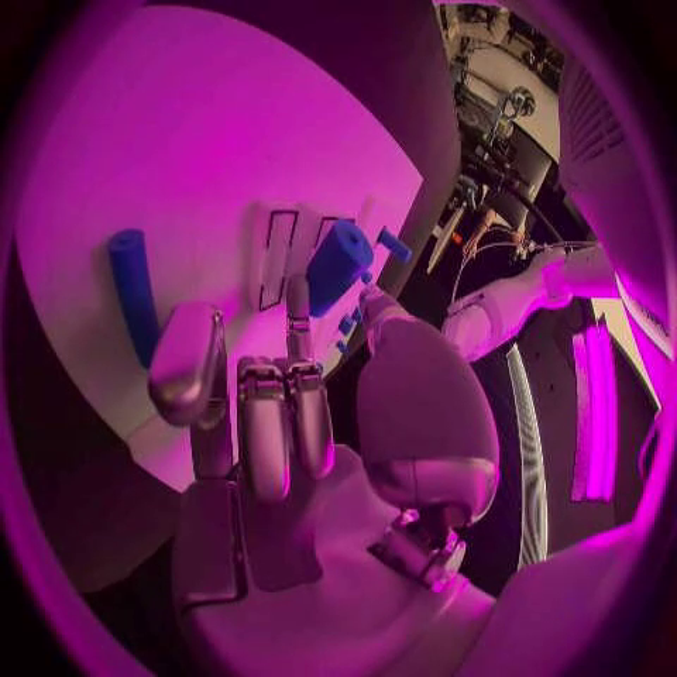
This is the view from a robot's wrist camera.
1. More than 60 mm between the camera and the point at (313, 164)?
Yes.
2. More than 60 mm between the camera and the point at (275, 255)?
Yes.
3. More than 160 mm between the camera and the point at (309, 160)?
No.
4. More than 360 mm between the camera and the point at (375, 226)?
No.
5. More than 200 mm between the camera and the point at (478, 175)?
Yes.
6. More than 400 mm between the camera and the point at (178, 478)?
No.
